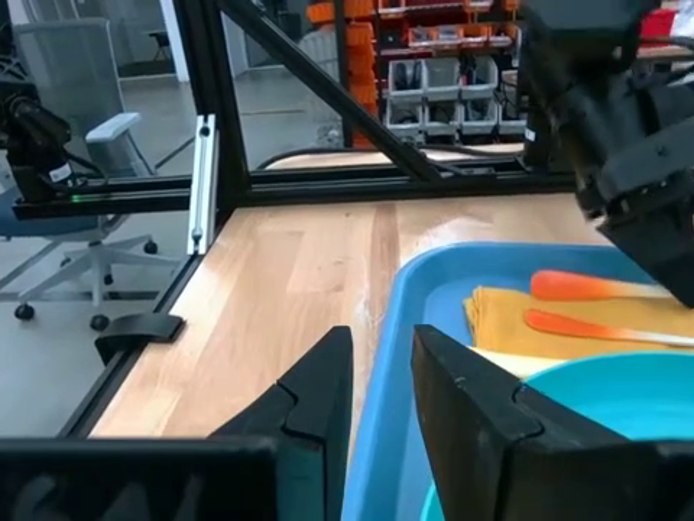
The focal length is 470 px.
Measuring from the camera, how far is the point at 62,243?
240.7cm

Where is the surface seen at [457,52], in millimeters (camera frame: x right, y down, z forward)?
(451, -851, 1927)

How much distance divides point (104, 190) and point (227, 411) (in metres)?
0.42

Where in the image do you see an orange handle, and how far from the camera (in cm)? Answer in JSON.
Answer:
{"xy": [593, 287], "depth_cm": 31.6}

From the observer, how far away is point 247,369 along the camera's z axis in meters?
0.30

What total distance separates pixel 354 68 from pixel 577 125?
2.18 meters

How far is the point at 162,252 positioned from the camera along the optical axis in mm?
2167

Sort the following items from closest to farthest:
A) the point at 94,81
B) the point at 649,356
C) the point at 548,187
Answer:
the point at 649,356
the point at 548,187
the point at 94,81

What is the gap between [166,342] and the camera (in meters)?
0.33

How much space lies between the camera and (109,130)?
1.56 metres

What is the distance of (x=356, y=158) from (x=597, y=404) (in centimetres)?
46.1

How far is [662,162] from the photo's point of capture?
0.23 meters

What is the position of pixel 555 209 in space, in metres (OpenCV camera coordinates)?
(0.209, -0.052, 0.474)

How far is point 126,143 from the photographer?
169.8 cm

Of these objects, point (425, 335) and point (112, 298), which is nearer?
point (425, 335)

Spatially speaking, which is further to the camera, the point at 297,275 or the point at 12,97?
the point at 12,97

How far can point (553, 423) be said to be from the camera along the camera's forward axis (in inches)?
2.44

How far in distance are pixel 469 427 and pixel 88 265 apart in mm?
2278
